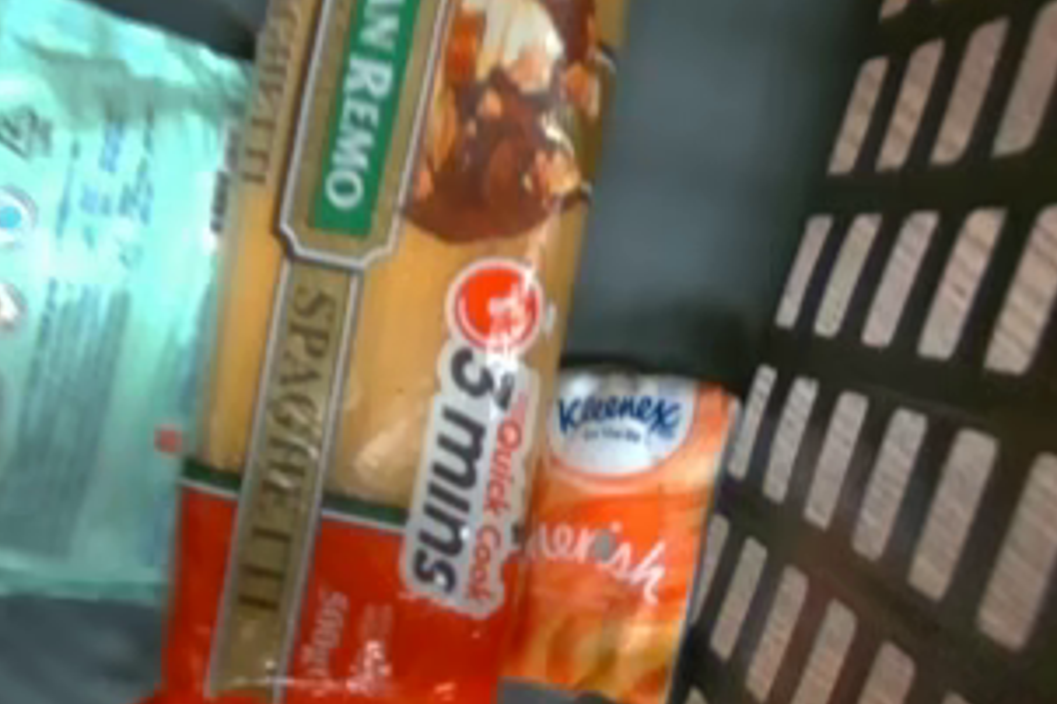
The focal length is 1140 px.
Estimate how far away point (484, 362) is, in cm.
23.6
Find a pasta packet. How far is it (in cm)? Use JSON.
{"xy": [418, 152], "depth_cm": 23.5}
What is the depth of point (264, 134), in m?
0.24
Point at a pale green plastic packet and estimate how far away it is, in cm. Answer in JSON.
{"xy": [92, 103], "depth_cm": 23.3}
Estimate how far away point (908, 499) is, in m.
0.19
